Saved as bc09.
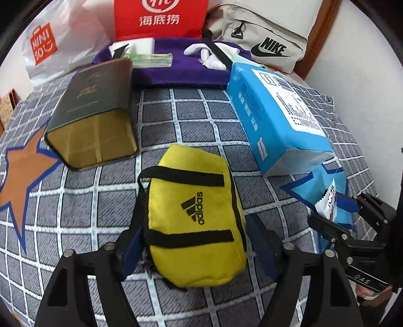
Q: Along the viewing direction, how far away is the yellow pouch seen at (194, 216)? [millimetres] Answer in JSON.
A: {"estimate_mm": 104}
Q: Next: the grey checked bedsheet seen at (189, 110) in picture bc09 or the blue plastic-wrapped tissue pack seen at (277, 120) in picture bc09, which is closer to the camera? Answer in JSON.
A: {"estimate": "blue plastic-wrapped tissue pack"}
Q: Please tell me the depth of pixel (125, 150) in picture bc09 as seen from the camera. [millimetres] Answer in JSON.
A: {"estimate_mm": 131}
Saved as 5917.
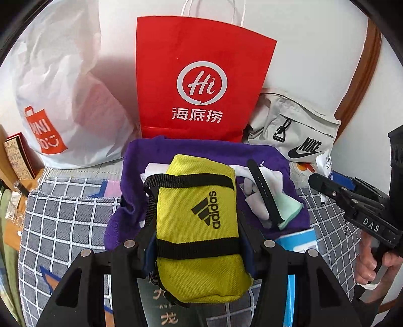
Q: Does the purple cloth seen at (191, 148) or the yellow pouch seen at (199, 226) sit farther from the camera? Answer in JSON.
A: {"estimate": "purple cloth"}
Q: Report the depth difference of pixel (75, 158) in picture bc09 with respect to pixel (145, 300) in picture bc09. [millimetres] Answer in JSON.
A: {"estimate_mm": 23}
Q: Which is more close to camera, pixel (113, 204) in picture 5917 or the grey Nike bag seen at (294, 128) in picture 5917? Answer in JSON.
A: {"estimate": "pixel (113, 204) in picture 5917"}
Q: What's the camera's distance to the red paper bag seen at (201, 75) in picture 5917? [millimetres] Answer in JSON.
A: {"estimate_mm": 216}
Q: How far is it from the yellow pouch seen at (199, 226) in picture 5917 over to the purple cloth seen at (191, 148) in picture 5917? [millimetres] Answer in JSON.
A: {"estimate_mm": 240}
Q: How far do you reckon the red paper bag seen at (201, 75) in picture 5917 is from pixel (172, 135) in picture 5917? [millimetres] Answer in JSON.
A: {"estimate_mm": 139}
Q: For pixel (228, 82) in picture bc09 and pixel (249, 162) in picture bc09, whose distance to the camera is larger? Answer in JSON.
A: {"estimate": "pixel (228, 82) in picture bc09"}
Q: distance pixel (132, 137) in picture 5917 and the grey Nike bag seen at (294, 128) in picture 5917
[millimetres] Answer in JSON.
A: {"estimate_mm": 378}
